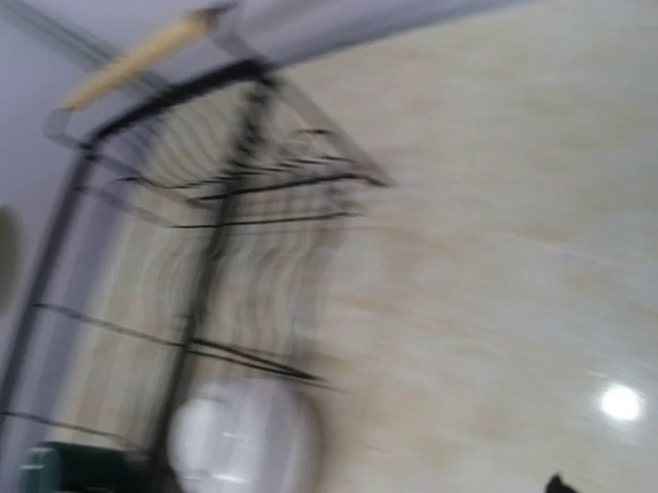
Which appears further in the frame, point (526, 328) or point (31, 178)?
point (31, 178)

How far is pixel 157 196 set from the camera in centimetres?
73.2

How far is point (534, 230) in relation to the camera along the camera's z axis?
32.8cm

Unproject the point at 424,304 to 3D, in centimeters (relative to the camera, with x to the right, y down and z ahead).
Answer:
(7.1, 4.1, 36.5)

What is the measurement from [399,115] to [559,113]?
5.90 inches

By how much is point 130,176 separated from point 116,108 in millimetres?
117

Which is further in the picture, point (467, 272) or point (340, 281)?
point (340, 281)

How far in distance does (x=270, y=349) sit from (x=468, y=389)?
193 mm

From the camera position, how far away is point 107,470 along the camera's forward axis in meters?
0.463

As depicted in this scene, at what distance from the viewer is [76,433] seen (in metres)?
0.645

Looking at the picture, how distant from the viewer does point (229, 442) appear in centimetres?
33.3

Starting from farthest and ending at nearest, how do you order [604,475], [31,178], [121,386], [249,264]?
[31,178] > [121,386] > [249,264] > [604,475]

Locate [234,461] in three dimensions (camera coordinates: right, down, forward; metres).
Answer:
(-0.059, 0.141, 0.328)

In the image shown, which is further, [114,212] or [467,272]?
[114,212]

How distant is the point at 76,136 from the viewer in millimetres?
776

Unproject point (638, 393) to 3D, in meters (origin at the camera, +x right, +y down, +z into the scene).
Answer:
(0.168, 0.078, 0.249)

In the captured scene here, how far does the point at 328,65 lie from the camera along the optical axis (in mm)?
563

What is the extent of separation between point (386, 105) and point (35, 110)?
1.862ft

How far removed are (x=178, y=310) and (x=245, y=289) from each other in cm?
11.7

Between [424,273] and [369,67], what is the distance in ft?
0.801

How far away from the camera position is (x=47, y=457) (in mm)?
439

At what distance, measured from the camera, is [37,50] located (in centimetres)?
73.1

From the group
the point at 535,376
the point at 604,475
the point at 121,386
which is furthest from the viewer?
the point at 121,386
